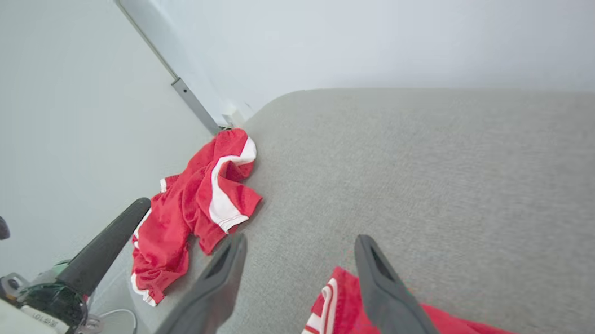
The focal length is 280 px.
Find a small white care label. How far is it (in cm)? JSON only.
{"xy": [40, 316], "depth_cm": 17.4}
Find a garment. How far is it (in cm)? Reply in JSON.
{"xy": [205, 203], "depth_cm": 37.0}
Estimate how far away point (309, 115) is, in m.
0.47
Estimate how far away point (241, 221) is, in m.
0.34
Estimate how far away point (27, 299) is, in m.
0.18
